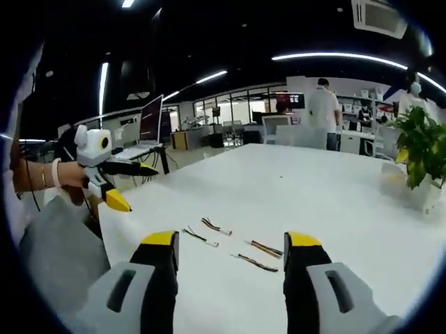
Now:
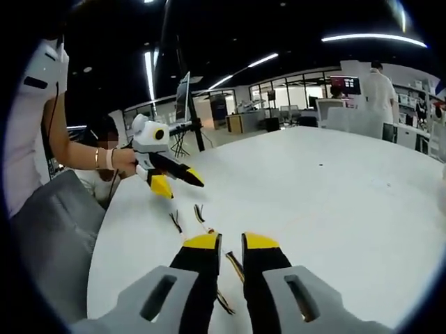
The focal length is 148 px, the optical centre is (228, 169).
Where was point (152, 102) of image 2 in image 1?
[100, 117]
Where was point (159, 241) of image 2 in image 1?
[190, 252]
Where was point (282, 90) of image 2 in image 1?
[226, 106]
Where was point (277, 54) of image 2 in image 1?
[226, 71]
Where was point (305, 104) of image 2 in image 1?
[248, 119]
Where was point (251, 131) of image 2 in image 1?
[196, 147]
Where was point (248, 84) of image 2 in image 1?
[192, 100]
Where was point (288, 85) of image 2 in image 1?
[232, 101]
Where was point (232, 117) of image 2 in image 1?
[177, 134]
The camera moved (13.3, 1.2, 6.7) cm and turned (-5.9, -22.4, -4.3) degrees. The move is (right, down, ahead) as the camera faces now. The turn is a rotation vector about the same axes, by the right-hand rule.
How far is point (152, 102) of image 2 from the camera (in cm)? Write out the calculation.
Match in image 1: (100, 117)
Lens distortion: too large to triangulate
Estimated depth ≈ 484.4 cm
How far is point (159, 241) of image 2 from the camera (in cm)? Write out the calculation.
Match in image 1: (190, 252)
Lens distortion: too large to triangulate
Estimated depth ≈ 20.5 cm
